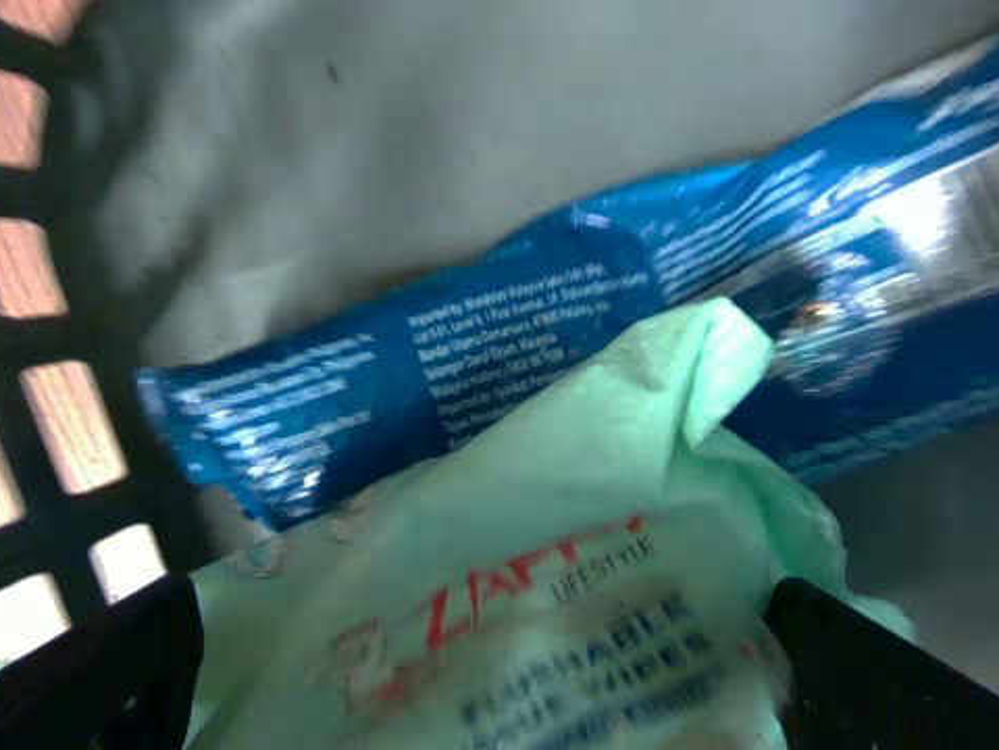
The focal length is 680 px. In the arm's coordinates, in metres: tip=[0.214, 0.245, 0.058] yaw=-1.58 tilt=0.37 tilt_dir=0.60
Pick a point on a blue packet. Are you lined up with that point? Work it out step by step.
Blue packet: at (916, 242)
Where the gripper would land: (469, 615)
Gap right in the picture ≈ 0.063 m
Gap up in the picture ≈ 0.053 m
Picture right, in the arm's axes = (cos(yaw), sin(yaw)) = (cos(-1.58), sin(-1.58)) = (-0.009, -1.000)
Picture up, in the arm's axes = (-sin(yaw), cos(yaw)) = (1.000, -0.009)
Move = gap right · picture right + gap up · picture up = 0.063 · (-0.009, -1.000) + 0.053 · (1.000, -0.009) = (0.052, -0.063) m
New position = tip + move = (0.214, 0.245) + (0.052, -0.063) = (0.266, 0.182) m
Distance to move = √(0.052² + (-0.063)²) = 0.082 m
Lined up (within 0.02 m)? 0.082 ≥ 0.02, so no
